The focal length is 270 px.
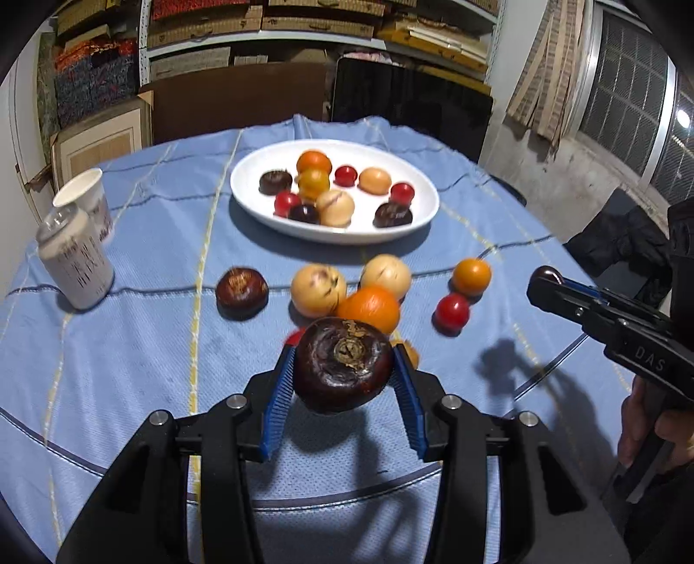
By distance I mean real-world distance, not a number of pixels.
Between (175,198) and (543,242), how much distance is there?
555mm

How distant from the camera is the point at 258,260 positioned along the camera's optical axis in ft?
0.787

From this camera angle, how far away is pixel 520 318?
235mm

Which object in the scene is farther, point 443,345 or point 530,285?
point 443,345

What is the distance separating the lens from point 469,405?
73 mm

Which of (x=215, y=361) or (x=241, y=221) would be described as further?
(x=241, y=221)

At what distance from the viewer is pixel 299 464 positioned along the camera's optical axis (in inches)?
5.29

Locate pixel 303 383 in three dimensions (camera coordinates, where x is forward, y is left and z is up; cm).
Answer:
(10.2, 1.6, -3.9)

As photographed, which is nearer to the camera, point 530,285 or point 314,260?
point 530,285

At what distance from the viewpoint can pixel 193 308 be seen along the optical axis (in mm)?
195

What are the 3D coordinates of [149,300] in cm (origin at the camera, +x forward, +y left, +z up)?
(19.2, 17.3, -1.2)

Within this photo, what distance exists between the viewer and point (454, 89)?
1.058 metres

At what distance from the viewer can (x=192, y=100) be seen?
0.841 metres

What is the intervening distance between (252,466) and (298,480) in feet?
0.095

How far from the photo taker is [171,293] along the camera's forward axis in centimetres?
20.1

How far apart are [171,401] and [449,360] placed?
211mm

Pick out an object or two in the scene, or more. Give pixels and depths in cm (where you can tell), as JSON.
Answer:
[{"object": "paper cup", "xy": [89, 200]}, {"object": "white can", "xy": [76, 265]}, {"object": "dark brown fruit", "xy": [344, 363], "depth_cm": 10.5}, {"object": "white plate", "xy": [417, 219]}]

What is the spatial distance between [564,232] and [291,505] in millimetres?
1627
